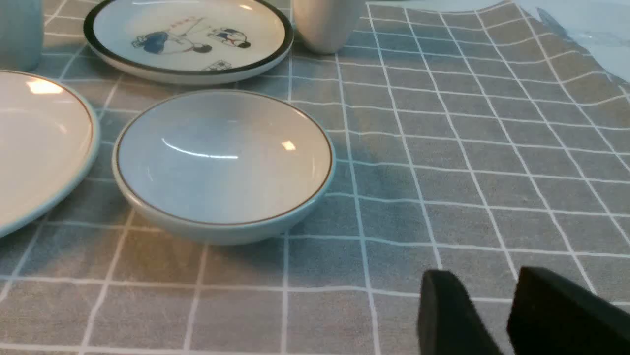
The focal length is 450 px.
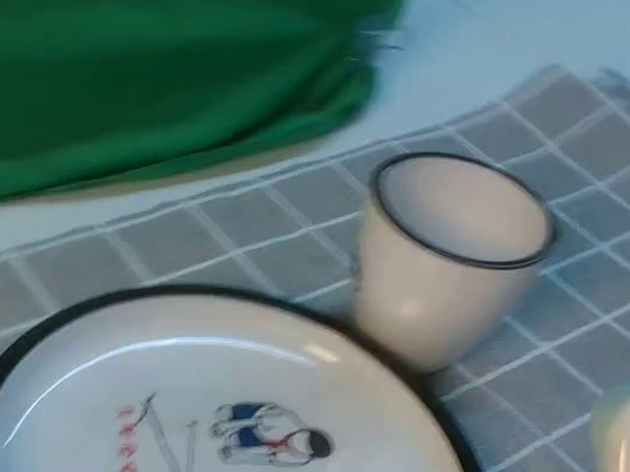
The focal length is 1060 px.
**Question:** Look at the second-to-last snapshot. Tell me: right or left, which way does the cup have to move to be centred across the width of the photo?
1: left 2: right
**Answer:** 2

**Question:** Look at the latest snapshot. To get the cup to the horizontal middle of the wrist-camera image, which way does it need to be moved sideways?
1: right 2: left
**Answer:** 2

